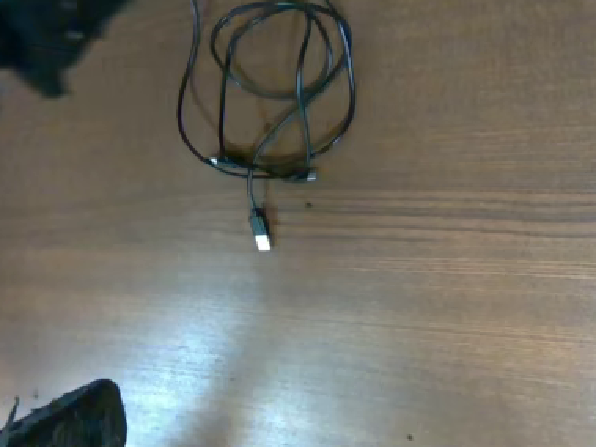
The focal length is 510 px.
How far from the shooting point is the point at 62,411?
0.083 metres

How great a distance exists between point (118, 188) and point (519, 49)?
0.377 m

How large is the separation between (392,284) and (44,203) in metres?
0.389

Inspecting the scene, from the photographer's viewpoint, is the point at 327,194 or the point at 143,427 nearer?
the point at 327,194

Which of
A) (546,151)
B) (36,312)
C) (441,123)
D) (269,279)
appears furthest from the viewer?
(36,312)

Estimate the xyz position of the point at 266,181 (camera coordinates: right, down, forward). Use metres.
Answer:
(-0.024, -0.034, 0.421)

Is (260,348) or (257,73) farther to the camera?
(260,348)

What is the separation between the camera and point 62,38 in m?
0.327

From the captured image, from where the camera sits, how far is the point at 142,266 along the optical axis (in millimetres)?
517

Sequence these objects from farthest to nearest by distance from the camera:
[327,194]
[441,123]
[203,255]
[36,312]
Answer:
1. [36,312]
2. [203,255]
3. [327,194]
4. [441,123]

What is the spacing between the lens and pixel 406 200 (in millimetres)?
360

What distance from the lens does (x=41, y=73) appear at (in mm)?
351

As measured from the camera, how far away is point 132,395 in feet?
1.859

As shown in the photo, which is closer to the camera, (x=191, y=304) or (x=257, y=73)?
(x=257, y=73)

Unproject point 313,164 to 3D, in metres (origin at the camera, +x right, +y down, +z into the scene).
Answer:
(0.013, -0.045, 0.395)

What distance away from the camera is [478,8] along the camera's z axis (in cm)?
30.9

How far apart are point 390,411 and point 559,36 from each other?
0.301 m

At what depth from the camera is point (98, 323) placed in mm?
570

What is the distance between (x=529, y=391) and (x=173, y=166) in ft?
1.129

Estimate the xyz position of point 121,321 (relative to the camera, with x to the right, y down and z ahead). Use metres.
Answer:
(-0.176, 0.100, 0.551)

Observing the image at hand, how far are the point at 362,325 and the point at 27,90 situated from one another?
40.9 cm

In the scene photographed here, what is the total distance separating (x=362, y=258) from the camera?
38.9 cm

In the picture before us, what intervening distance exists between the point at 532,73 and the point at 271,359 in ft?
1.030
